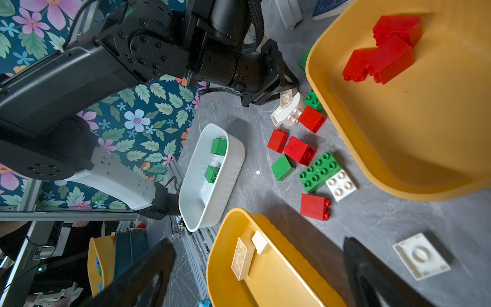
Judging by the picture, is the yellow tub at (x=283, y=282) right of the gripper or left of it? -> right
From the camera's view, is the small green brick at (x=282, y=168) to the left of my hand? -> No
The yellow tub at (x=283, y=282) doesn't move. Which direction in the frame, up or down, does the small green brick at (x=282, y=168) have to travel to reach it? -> down
